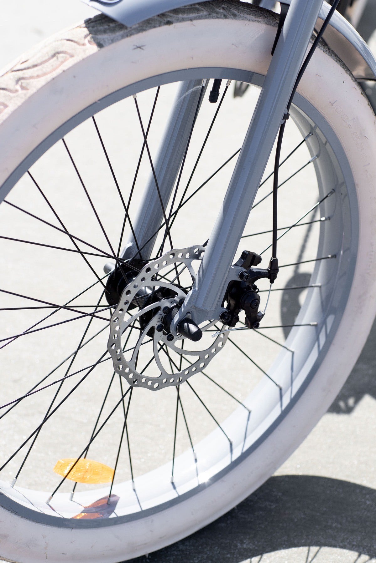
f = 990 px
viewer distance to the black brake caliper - 44in.
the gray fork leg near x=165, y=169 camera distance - 47in.
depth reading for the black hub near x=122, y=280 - 46in.
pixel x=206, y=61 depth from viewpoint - 40in.
